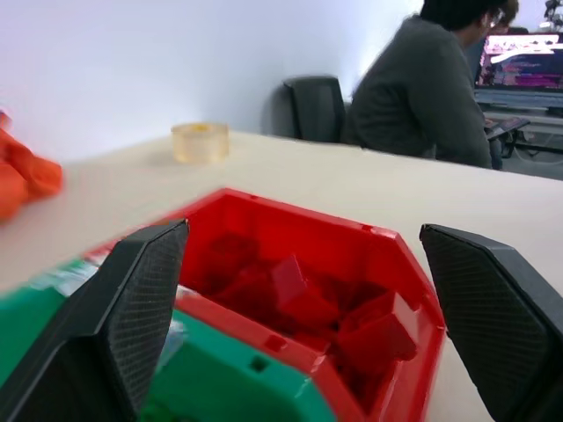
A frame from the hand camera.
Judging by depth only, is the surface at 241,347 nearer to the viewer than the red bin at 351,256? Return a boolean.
True

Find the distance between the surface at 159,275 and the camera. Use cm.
7.9 centimeters.

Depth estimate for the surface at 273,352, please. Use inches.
5.6 inches.

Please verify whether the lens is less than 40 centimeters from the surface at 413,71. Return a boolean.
False

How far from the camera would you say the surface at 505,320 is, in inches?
2.6 inches.

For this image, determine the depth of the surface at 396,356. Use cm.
18.3 centimeters.

